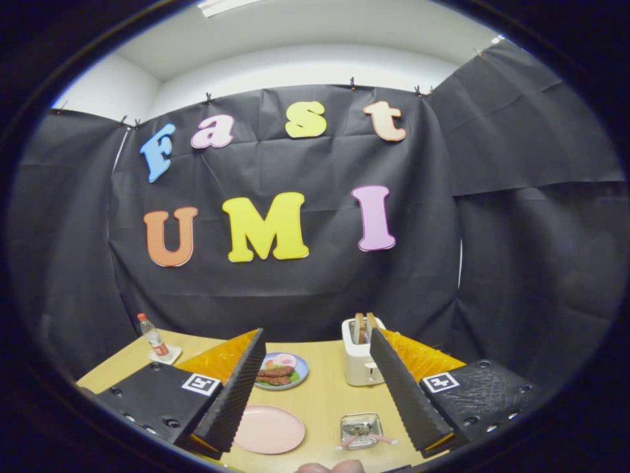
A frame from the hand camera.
<question>What distance is the white toaster located at x=360, y=353 from the camera at? Report lengths in centimetres.</question>
<answer>42.4</answer>
<question>Depth estimate for point x=280, y=364, please. Report lengths in centimetres.</question>
<answer>56.2</answer>
<question>Estimate, in the real 3D scene, the distance from the tabletop located at x=323, y=394 to the white toaster located at x=360, y=353. Report lengths in centimetres.</question>
<answer>19.8</answer>
<question>depth from camera for point x=333, y=129
Report lengths in centimetres.</question>
<answer>89.6</answer>
<question>What is the distance between the camera and the tabletop located at x=323, y=394? Report lengths in centimetres.</question>
<answer>42.1</answer>
<question>Which is at less depth: point x=426, y=356 or point x=179, y=300?</question>
<answer>point x=426, y=356</answer>
